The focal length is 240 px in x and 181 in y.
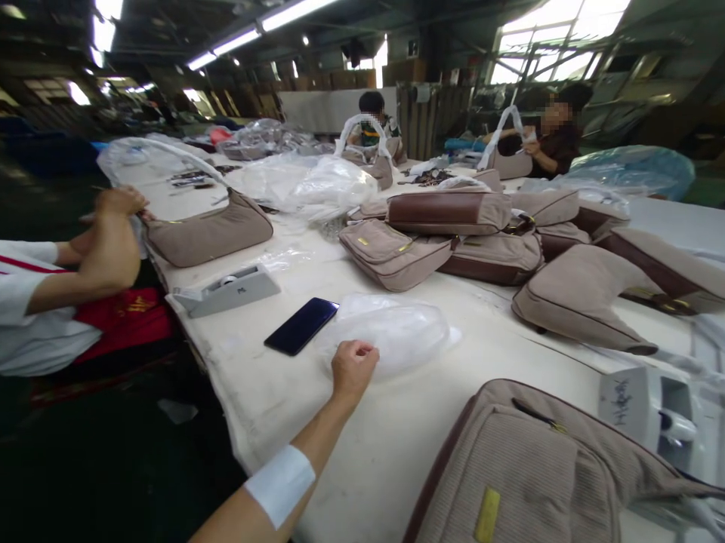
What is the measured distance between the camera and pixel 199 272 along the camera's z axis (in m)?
0.805

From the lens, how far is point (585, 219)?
2.185 feet

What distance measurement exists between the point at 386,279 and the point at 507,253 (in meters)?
0.307

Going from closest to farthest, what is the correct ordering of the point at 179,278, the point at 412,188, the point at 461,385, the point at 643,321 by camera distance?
the point at 461,385, the point at 643,321, the point at 179,278, the point at 412,188

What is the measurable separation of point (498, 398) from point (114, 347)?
0.945 m

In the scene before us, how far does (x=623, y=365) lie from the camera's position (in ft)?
1.303

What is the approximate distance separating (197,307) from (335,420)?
0.497 metres

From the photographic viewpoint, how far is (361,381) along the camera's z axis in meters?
0.356

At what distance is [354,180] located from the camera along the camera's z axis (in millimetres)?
831

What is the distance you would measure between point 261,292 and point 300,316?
0.142 meters

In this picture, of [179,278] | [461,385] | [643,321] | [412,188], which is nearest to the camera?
[461,385]

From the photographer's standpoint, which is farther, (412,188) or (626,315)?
(412,188)

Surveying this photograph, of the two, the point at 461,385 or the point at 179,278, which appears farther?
the point at 179,278

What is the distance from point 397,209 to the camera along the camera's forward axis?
642 mm

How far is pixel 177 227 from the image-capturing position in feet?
2.500

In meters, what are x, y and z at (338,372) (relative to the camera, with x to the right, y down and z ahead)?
(-0.035, 0.206, 0.372)

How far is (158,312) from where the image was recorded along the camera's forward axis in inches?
32.98

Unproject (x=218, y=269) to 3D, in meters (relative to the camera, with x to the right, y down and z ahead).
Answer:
(-0.455, -0.009, 0.808)

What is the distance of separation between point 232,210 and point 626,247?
116.3cm

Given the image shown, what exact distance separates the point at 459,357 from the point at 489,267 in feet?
0.952

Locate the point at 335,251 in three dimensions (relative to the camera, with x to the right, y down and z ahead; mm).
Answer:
(-84, -88, 793)

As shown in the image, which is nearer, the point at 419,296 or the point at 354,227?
the point at 419,296

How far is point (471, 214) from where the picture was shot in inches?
20.18
